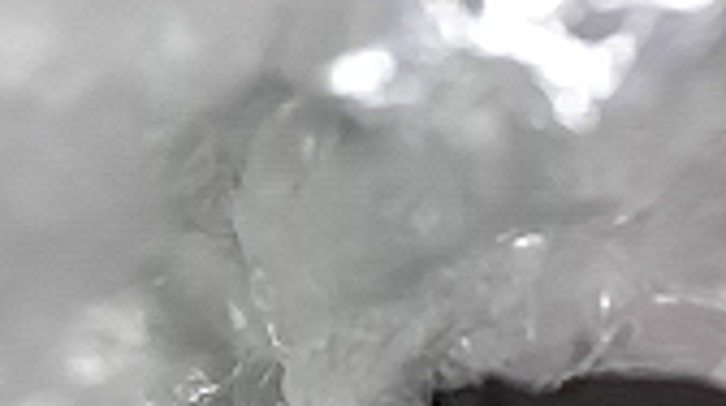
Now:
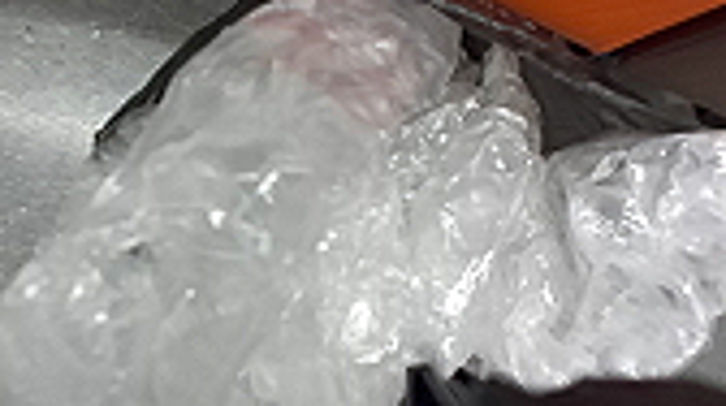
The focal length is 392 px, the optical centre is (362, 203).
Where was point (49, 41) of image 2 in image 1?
out of view
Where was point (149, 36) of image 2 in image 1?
out of view
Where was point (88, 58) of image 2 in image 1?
out of view
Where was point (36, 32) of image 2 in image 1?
out of view
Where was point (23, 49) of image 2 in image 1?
out of view
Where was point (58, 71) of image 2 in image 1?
out of view
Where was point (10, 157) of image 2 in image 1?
out of view
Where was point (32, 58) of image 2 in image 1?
out of view
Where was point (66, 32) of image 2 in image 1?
out of view
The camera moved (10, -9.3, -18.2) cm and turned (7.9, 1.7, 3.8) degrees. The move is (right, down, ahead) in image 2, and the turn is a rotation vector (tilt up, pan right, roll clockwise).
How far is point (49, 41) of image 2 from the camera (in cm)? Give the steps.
Same point in image 1: out of view, so can't triangulate
Depth by eye ~ 34.2 cm
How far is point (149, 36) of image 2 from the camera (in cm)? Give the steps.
Same point in image 1: out of view, so can't triangulate
Depth by eye ~ 37.7 cm
